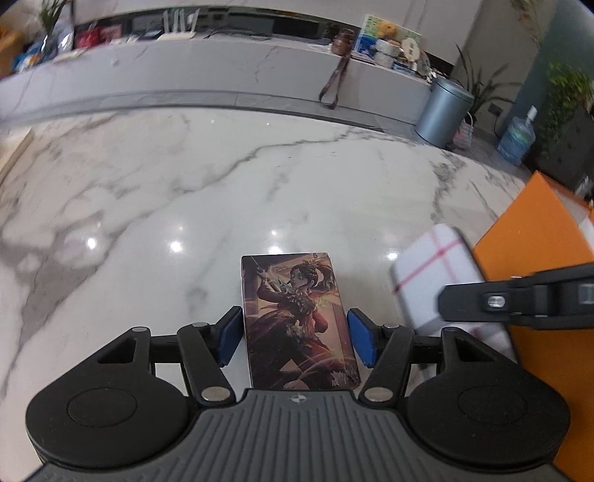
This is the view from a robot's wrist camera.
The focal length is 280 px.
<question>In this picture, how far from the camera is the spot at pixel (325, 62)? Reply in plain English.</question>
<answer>Looking through the camera, the spot at pixel (325, 62) is about 1203 mm away.</answer>
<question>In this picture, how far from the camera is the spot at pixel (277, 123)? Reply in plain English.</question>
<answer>Looking through the camera, the spot at pixel (277, 123) is about 323 mm away.</answer>
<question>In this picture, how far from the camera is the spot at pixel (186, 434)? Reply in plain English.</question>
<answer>Looking through the camera, the spot at pixel (186, 434) is about 46 mm away.</answer>
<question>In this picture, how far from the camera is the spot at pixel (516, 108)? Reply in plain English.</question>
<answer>Looking through the camera, the spot at pixel (516, 108) is about 1589 mm away.</answer>
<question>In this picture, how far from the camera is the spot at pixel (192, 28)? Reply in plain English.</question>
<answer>Looking through the camera, the spot at pixel (192, 28) is about 1049 mm away.</answer>
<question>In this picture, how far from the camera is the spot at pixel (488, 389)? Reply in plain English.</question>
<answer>Looking through the camera, the spot at pixel (488, 389) is about 53 mm away.</answer>
